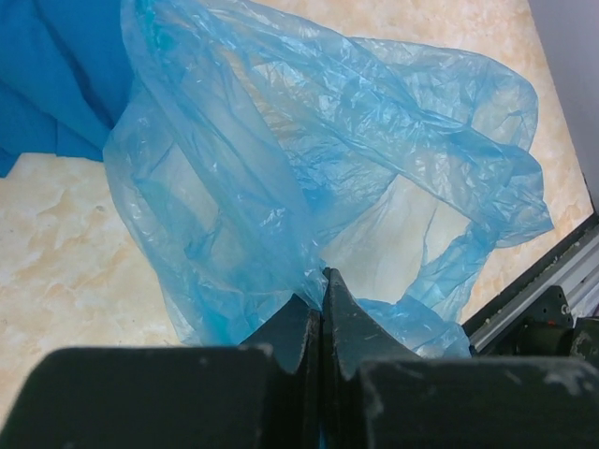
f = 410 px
What's the spatial distance between the surface at (596, 149) and the surface at (588, 138)? Answer in a sentence. My estimate is 22 mm.
What's the spatial distance between the surface at (87, 67) and the surface at (547, 86)? Answer in a sentence. My estimate is 595 mm.
What's the spatial distance between the surface at (39, 85) and the surface at (87, 265)? Answer in a sentence. My estimate is 135 mm.
How far into the scene is the surface at (547, 86), counting from the camera? Answer in a sentence. That's 571 mm.
How far away does the surface at (588, 138) sit from the point where this was shot? Answer in a sentence. I'd estimate 627 mm.
How much farther away does the surface at (596, 149) sit than the surface at (578, 353)? Tell me briefly. Looks like 213 mm.
